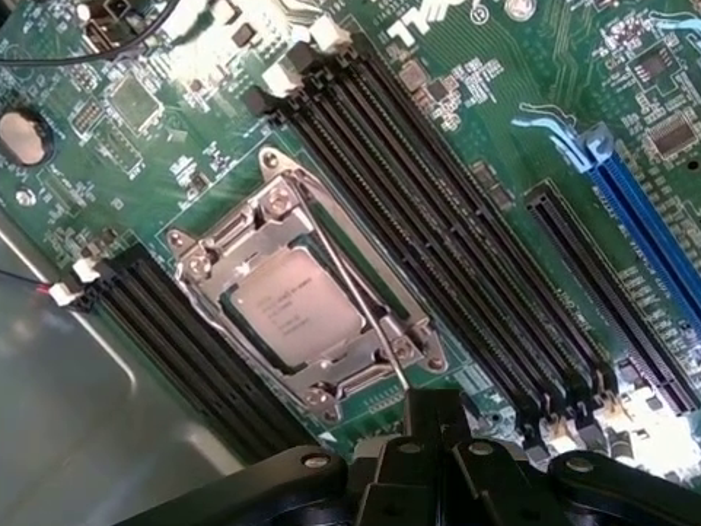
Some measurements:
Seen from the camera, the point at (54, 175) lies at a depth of 23.6 cm.
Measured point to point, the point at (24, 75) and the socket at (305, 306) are 13.7 cm apart.
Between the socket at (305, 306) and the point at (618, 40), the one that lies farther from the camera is the socket at (305, 306).
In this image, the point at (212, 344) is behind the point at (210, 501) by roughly 15.1 cm.
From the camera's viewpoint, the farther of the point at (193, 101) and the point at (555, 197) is the point at (193, 101).
